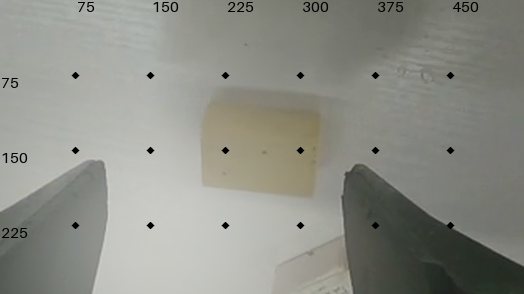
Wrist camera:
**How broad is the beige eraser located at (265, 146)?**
0.032 m

